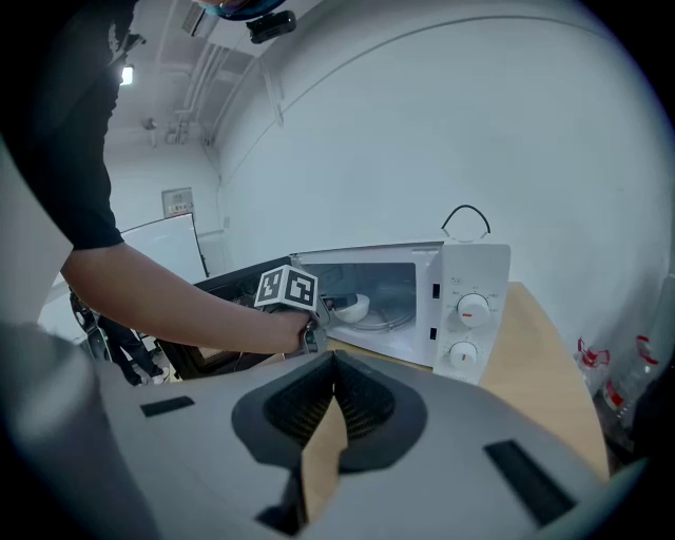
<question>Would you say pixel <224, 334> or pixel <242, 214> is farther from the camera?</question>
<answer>pixel <242, 214></answer>
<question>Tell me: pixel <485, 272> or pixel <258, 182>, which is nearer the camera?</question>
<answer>pixel <485, 272></answer>
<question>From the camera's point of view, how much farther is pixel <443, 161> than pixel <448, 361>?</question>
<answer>around 0.321 m</answer>
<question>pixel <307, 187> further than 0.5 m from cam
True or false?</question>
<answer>true</answer>
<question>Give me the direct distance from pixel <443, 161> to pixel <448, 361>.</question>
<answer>around 0.723 m</answer>
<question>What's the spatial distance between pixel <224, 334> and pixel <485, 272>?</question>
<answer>around 0.319 m</answer>
